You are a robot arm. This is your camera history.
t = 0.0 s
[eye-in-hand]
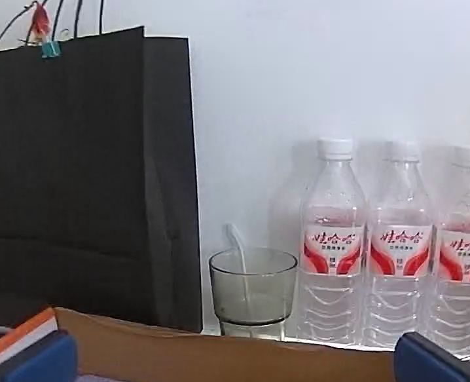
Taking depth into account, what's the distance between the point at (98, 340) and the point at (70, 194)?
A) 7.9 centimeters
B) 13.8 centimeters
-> B) 13.8 centimeters
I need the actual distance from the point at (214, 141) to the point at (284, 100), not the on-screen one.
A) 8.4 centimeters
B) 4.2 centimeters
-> A) 8.4 centimeters
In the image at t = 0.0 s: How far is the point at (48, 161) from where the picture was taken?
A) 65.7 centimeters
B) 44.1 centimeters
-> B) 44.1 centimeters
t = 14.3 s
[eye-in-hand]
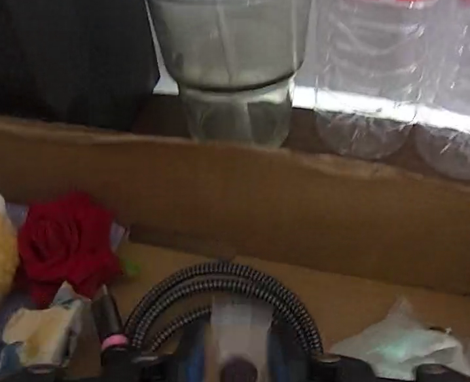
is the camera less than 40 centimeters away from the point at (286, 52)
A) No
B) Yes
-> B) Yes
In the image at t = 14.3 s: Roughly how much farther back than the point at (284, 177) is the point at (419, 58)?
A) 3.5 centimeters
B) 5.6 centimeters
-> A) 3.5 centimeters
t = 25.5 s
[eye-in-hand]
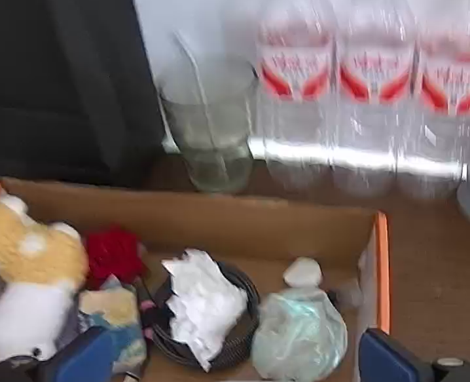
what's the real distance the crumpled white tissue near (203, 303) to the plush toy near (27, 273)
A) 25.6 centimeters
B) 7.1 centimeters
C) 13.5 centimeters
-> C) 13.5 centimeters
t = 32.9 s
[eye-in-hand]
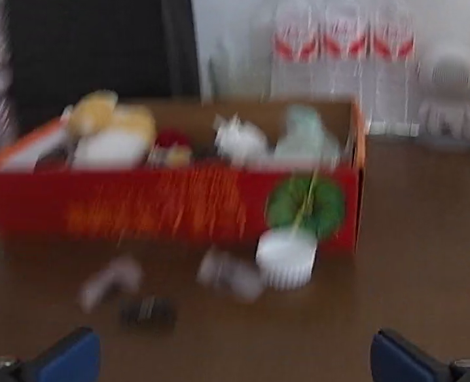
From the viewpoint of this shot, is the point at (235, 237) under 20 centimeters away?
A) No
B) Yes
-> A) No
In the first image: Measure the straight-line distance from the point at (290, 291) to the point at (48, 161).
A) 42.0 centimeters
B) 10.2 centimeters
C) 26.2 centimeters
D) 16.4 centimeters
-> C) 26.2 centimeters
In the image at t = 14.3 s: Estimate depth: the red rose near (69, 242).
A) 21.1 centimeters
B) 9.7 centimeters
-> A) 21.1 centimeters
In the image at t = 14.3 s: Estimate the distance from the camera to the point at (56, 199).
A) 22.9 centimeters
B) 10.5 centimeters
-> A) 22.9 centimeters
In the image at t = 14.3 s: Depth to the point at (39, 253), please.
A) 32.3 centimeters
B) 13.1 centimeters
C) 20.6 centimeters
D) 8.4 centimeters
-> C) 20.6 centimeters
